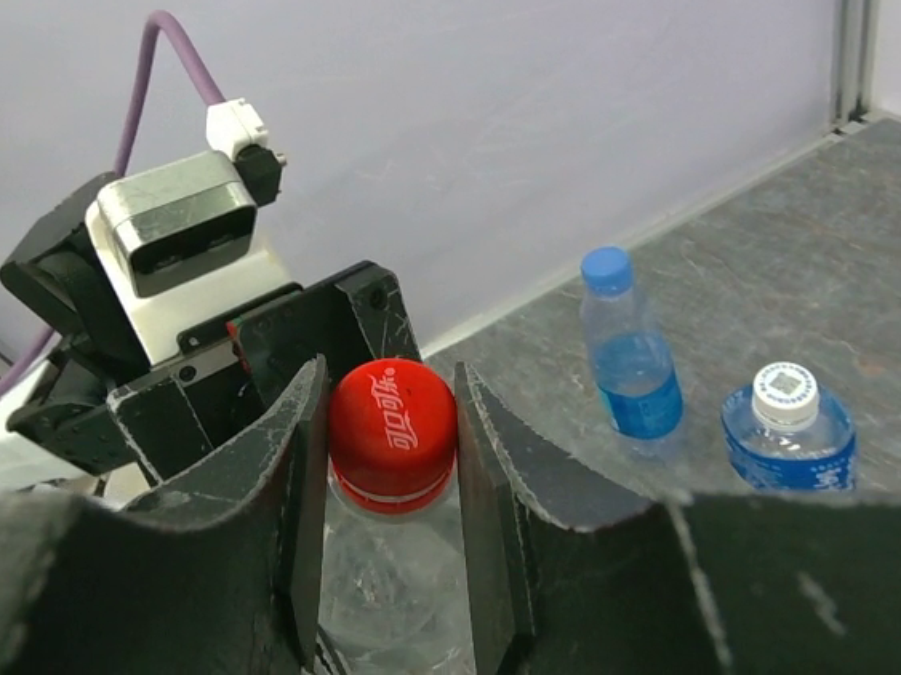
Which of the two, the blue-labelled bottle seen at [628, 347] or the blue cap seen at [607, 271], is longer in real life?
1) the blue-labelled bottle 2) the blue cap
1
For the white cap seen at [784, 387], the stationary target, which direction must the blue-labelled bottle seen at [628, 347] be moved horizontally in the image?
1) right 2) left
1
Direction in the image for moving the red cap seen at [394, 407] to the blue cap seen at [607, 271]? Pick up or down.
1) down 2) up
2
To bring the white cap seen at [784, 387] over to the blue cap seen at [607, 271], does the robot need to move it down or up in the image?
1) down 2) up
2
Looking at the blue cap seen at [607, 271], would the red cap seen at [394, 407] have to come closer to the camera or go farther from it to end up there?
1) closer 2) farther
2
